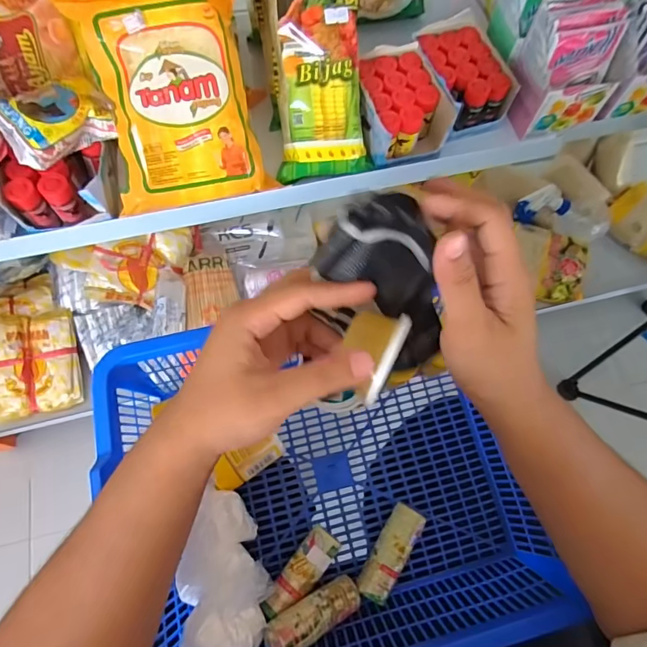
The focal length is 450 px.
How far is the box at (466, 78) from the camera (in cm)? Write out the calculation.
Edges: (449, 18), (493, 123)
Actual size ≈ 12.4 cm
Size in pixels = √((493 − 449)² + (123 − 18)²) = 114 px
Depth = focal length × actual size ÷ size in pixels = 450 × 12.4 ÷ 114 = 48.9 cm
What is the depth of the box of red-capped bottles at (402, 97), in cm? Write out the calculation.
Edges: (408, 43), (408, 160)
Actual size ≈ 12.4 cm
Size in pixels = 160 − 43 = 117 px
Depth = focal length × actual size ÷ size in pixels = 450 × 12.4 ÷ 117 = 47.7 cm
